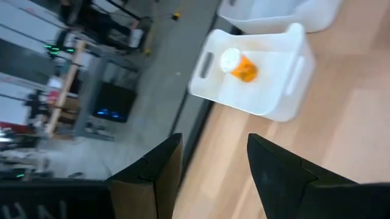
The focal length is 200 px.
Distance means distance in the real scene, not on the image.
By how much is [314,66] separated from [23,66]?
13.246 ft

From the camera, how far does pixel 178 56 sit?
2.412 metres

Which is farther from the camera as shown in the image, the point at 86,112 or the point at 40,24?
the point at 40,24

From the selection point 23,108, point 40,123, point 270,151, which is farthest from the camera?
point 23,108

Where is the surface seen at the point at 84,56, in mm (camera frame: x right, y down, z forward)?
(-1740, -852, 3030)

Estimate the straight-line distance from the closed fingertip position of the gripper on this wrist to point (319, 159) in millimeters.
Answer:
239

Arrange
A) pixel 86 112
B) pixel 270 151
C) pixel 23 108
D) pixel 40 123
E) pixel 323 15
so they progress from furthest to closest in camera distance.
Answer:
pixel 23 108 > pixel 40 123 > pixel 86 112 > pixel 323 15 > pixel 270 151

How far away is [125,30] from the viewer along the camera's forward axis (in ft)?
11.209

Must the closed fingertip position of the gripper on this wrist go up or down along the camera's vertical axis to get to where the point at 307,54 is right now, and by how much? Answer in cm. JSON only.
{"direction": "up", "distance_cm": 10.3}

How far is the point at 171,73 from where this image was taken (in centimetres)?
239.5

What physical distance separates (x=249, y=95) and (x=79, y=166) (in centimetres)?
392.1

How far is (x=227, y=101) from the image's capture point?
0.423 m

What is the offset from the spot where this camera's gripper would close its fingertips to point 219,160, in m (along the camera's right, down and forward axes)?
(0.035, 0.082, 0.292)

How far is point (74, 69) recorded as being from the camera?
274.7cm

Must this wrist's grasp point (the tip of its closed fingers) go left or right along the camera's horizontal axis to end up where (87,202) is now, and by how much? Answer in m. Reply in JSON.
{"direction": "left", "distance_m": 0.030}

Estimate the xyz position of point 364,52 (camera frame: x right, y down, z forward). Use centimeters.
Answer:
(23.5, -8.4, 27.5)

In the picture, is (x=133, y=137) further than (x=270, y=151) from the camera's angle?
Yes

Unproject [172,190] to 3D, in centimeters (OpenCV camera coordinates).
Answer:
(-1.0, 3.4, 8.5)

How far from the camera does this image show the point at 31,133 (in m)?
3.128

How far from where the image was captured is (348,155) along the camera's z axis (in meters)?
0.255

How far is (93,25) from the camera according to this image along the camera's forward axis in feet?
9.951

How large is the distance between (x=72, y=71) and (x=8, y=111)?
4.409 ft

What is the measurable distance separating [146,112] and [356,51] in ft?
8.012

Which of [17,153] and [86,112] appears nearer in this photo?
[86,112]

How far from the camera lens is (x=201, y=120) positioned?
0.449m

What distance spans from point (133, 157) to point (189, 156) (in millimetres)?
2198

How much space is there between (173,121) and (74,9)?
7.417ft
